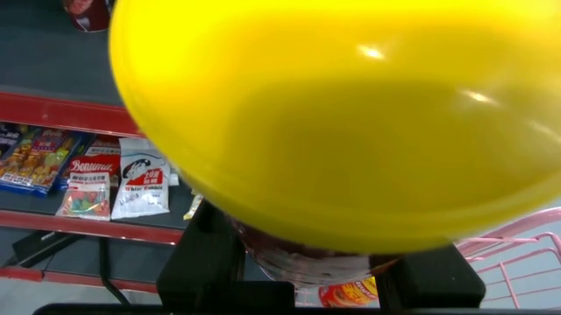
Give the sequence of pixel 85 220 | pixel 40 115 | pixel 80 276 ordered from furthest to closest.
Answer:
pixel 80 276 → pixel 85 220 → pixel 40 115

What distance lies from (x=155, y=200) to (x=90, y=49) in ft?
1.289

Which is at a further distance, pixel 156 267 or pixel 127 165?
pixel 156 267

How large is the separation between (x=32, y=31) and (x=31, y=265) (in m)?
0.899

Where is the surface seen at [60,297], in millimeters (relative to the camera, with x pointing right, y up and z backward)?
(-775, -483, -1007)

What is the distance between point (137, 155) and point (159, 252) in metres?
0.456

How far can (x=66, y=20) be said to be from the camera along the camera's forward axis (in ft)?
1.583

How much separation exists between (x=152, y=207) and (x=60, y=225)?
230 mm

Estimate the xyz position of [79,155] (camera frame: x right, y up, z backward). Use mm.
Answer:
(-545, 11, -770)

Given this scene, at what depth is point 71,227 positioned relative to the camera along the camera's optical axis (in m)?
0.710

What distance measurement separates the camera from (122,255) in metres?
1.027

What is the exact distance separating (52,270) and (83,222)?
1.520 ft

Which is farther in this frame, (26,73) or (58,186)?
(58,186)

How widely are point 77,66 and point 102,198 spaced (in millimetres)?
411

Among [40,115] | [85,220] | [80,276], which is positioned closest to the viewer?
[40,115]

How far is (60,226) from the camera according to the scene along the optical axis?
709mm

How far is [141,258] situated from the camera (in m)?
1.027

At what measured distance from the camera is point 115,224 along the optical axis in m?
0.703

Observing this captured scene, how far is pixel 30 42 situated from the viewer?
1.434ft

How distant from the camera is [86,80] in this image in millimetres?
390

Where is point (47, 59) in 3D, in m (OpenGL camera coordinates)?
(-0.338, 0.144, -0.413)

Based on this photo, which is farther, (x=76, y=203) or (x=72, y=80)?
(x=76, y=203)

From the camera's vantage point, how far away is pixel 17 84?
37.5 centimetres
